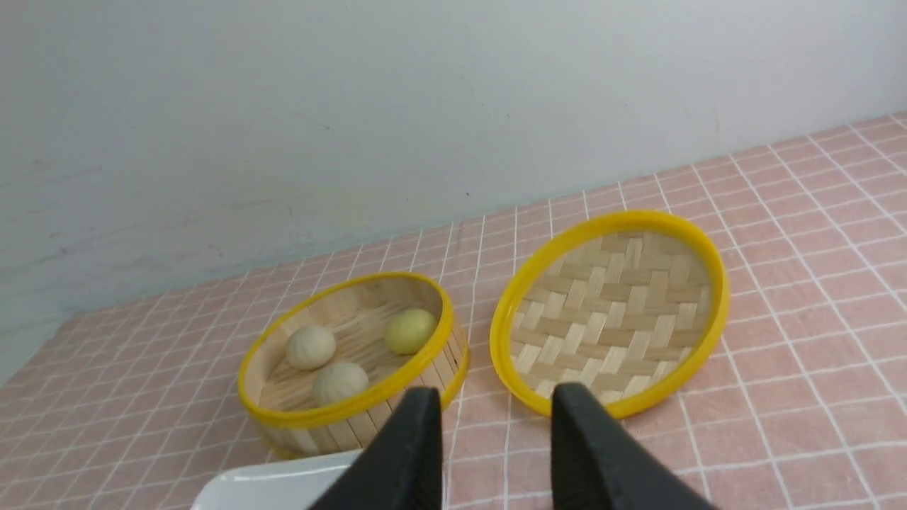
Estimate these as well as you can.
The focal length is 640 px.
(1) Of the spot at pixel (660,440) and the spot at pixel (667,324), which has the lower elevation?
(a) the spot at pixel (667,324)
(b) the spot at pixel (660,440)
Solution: b
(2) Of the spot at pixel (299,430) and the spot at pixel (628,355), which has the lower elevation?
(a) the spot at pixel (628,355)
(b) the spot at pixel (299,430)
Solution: a
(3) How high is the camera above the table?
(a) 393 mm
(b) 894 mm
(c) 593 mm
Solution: a
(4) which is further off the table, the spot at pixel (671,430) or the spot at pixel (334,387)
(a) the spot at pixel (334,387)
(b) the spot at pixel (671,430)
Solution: a
